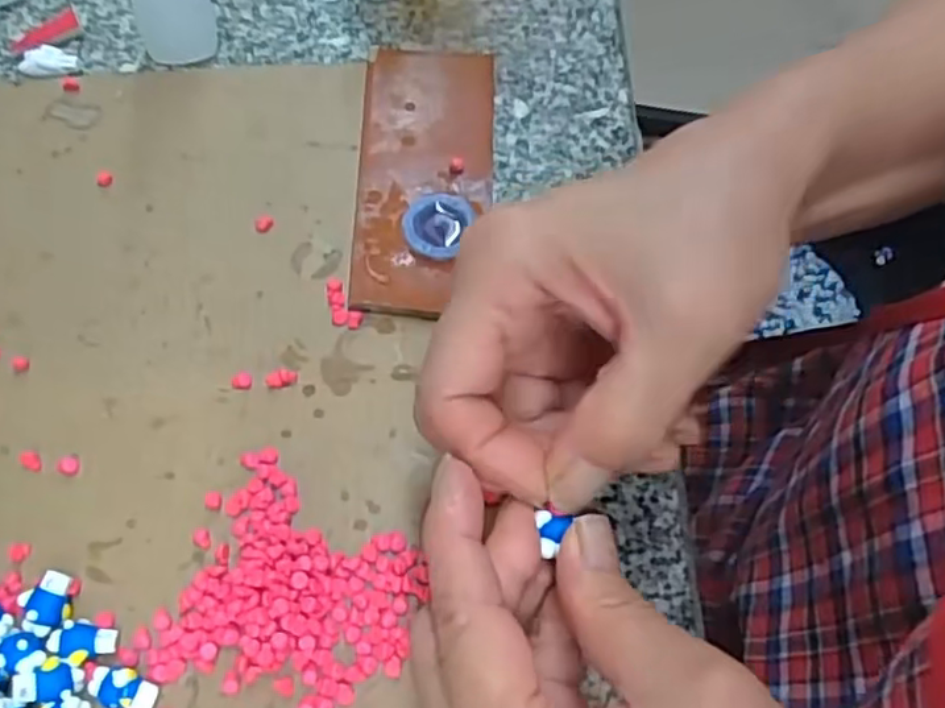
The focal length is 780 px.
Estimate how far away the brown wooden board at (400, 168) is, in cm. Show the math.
Opposite edges: (435, 51), (413, 317)
Actual size ≈ 11.6 cm
Apparent size = sqrt((435 - 413)^2 + (317 - 51)^2) = 267 px
Distance = focal length * actual size / apparent size = 780 * 11.6 / 267 = 33.9 cm
